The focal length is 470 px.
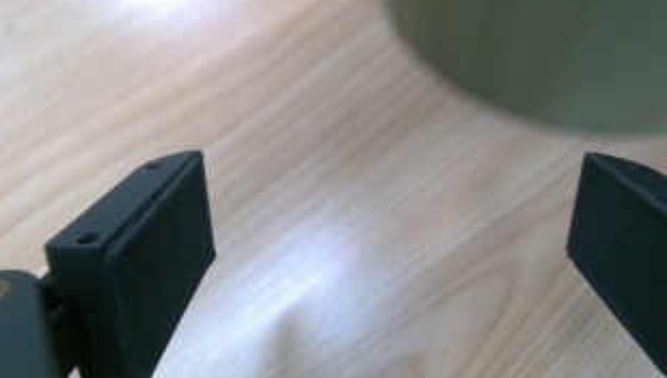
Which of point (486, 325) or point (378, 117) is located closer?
point (486, 325)

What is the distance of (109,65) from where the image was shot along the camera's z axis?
192 mm

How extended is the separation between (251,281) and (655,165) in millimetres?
134

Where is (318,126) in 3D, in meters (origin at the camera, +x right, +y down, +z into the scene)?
(-0.005, -0.022, 0.167)

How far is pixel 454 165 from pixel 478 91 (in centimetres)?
2.8

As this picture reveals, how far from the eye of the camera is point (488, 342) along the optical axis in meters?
0.126

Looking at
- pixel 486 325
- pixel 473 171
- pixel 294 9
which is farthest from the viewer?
pixel 294 9

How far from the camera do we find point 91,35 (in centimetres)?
20.2

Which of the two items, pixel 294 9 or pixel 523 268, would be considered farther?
pixel 294 9

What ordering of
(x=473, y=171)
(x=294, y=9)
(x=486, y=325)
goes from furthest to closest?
1. (x=294, y=9)
2. (x=473, y=171)
3. (x=486, y=325)

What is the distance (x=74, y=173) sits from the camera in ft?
0.549

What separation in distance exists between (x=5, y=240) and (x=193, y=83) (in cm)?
8.2

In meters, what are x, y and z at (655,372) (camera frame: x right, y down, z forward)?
(0.085, 0.049, 0.117)

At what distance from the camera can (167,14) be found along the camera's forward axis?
20.4 centimetres

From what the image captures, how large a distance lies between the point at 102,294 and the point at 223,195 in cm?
9.1

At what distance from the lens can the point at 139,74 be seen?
0.616 feet

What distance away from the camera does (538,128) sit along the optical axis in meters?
0.157

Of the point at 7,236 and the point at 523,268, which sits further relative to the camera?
the point at 7,236

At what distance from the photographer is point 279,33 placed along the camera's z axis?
0.629 ft

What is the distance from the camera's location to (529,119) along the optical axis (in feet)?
0.510

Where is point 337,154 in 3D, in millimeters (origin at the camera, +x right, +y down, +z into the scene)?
(2, -12, 161)

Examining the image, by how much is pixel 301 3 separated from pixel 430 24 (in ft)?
0.225

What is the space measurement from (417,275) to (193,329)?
6.7 centimetres
